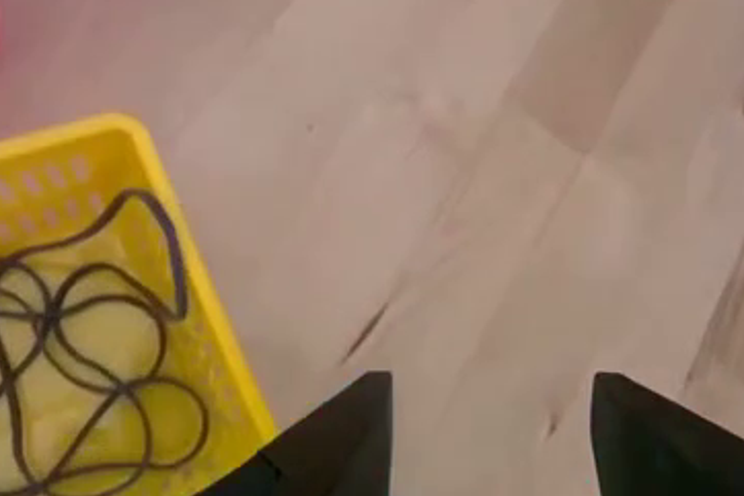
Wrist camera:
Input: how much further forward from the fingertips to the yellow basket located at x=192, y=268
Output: About 0.079 m.
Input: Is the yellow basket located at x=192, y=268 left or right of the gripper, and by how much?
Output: About 0.071 m left.
